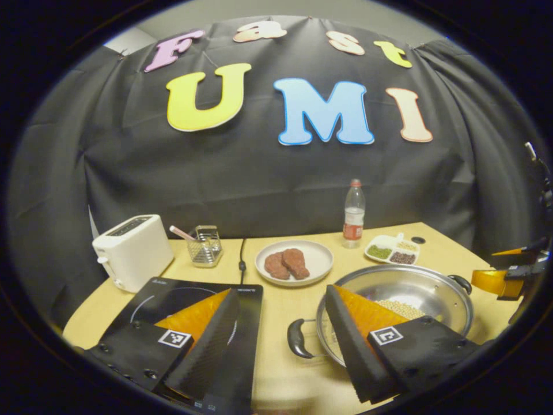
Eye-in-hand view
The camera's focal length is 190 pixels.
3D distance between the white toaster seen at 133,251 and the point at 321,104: 784 millimetres
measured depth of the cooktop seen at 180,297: 290 millimetres
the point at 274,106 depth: 558 millimetres
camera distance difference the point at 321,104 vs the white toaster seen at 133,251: 202 millimetres
